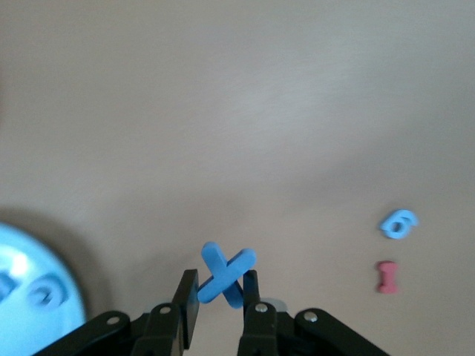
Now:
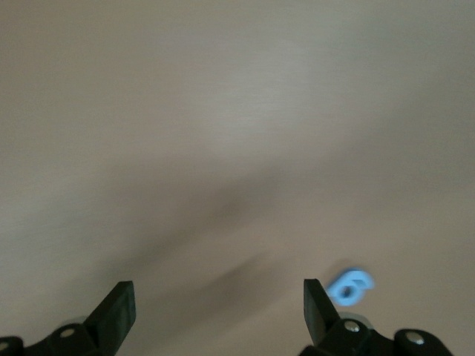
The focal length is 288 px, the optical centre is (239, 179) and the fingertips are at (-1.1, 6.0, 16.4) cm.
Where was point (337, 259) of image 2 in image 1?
[386, 202]
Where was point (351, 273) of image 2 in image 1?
[400, 211]
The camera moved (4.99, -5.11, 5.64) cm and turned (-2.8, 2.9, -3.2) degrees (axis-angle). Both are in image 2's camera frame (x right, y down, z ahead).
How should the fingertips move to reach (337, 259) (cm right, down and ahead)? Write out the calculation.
Match in image 1: (386, 202)
Lens distortion: small
With the camera's turn undone = (386, 202) rotated by (2.8, -2.9, 3.2) degrees = (367, 195)
Shift in y = 195 − 259 = -64 px
Pixels from centre = 195 − 179 = 16 px
Depth = (focal length × move down − pixels from centre × move ahead) ÷ shift = (288 × (-5.11) − 16 × 5.64) ÷ (-64) = (-1471.68 − 90.24) ÷ (-64) = -1561.92 ÷ (-64) = 24.4 cm
Right of the camera = (x − centre x) × depth ÷ focal length = (337 − 239) × 24.4 ÷ 288 = 8.3 cm
Down from the camera = (y − centre y) × depth ÷ focal length = (259 − 179) × 24.4 ÷ 288 = 6.8 cm
From the fingertips = (right, down, depth) − fingertips = (8.3, 6.8, 24.4) − (-1.1, 6.0, 16.4) = (9.4, 0.8, 8.0) cm
Is that point where the fingertips would close? no
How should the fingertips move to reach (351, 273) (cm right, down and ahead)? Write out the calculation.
Match in image 1: (400, 211)
Lens distortion: small
With the camera's turn undone = (400, 211) rotated by (2.8, -2.9, 3.2) degrees = (379, 204)
Shift in y = 204 − 273 = -69 px
Pixels from centre = 204 − 179 = 25 px
Depth = (focal length × move down − pixels from centre × move ahead) ÷ shift = (288 × (-5.11) − 25 × 5.64) ÷ (-69) = (-1471.68 − 141) ÷ (-69) = -1612.68 ÷ (-69) = 23.4 cm
Right of the camera = (x − centre x) × depth ÷ focal length = (351 − 239) × 23.4 ÷ 288 = 9.1 cm
Down from the camera = (y − centre y) × depth ÷ focal length = (273 − 179) × 23.4 ÷ 288 = 7.6 cm
From the fingertips = (right, down, depth) − fingertips = (9.1, 7.6, 23.4) − (-1.1, 6.0, 16.4) = (10.2, 1.6, 7.0) cm
Is that point where the fingertips would close? no
